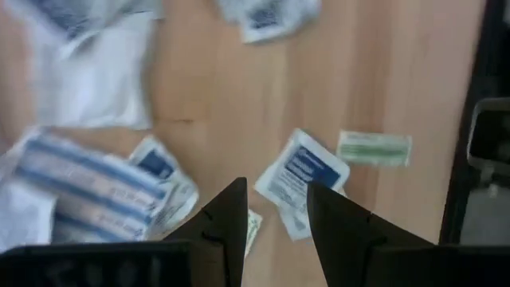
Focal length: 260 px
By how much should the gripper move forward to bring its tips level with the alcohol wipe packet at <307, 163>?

about 71 mm

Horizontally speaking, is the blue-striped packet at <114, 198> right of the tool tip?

no

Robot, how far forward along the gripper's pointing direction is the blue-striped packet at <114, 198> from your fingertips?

about 41 mm

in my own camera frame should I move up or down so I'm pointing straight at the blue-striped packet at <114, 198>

down

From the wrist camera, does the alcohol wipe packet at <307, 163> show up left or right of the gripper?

right

